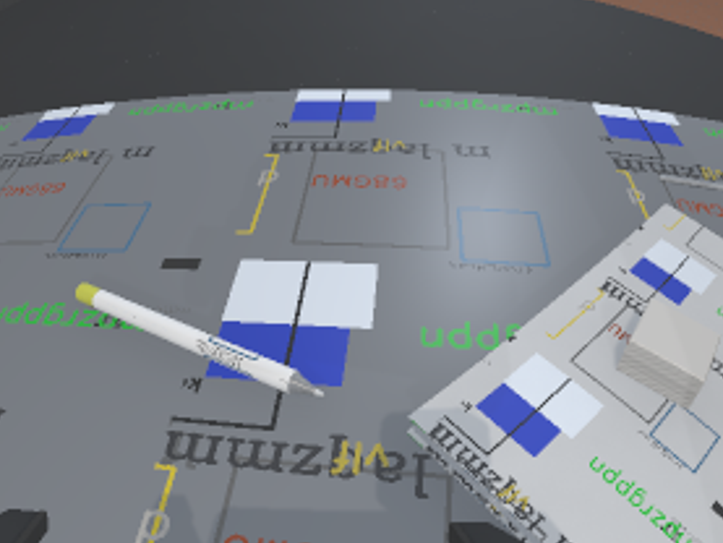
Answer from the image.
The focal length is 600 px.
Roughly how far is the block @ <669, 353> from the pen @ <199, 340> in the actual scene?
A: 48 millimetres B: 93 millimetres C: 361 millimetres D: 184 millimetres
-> D
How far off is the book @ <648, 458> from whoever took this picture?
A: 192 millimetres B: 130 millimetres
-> A
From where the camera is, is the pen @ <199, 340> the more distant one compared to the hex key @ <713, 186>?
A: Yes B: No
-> B
